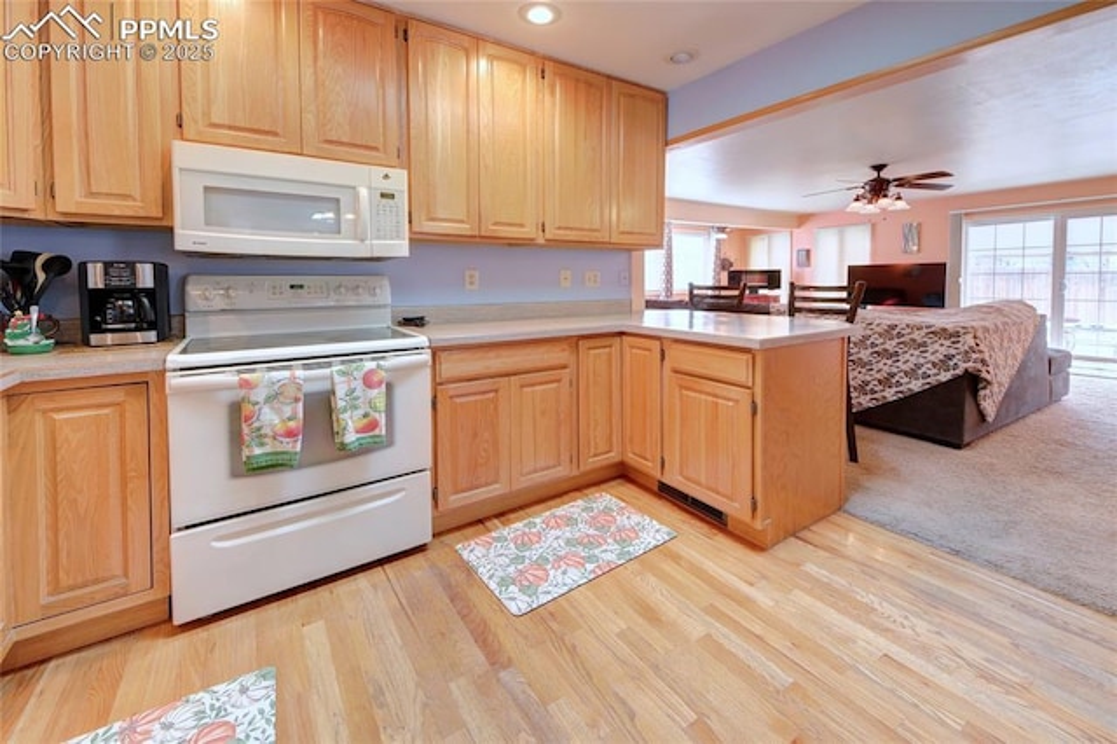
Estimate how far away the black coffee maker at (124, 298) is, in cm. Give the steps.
Edges: (79, 303), (169, 303)
True size ≈ 30.4 cm
Size in the image = 169 - 79 = 90 px
Focal length ≈ 530 px
Depth = focal length * true size / size in the image = 530 * 30.4 / 90 = 179.0 cm
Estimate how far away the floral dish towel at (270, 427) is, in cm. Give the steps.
Edges: (270, 372), (274, 469)
True size ≈ 31.0 cm
Size in the image = sqrt((274 - 270)^2 + (469 - 372)^2) = 97 px
Depth = focal length * true size / size in the image = 530 * 31.0 / 97 = 169.4 cm
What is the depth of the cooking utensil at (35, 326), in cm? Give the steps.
Edges: (32, 305), (38, 342)
True size ≈ 11.8 cm
Size in the image = sqrt((38 - 32)^2 + (342 - 305)^2) = 37 px
Depth = focal length * true size / size in the image = 530 * 11.8 / 37 = 169.0 cm
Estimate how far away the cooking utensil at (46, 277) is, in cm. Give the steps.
Edges: (72, 261), (30, 303)
True size ≈ 19.6 cm
Size in the image = sqrt((72 - 30)^2 + (303 - 261)^2) = 59 px
Depth = focal length * true size / size in the image = 530 * 19.6 / 59 = 176.1 cm
